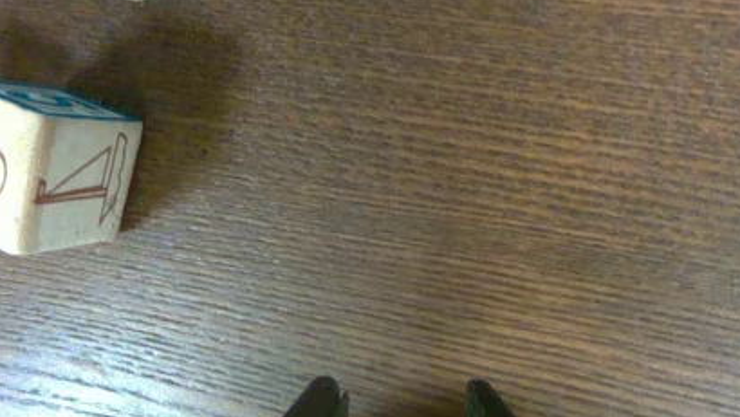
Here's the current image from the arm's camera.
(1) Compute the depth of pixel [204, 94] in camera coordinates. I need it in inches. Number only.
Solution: 5.5
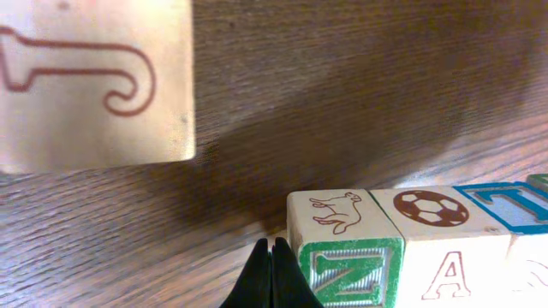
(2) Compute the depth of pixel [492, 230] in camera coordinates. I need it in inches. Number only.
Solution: 3.2
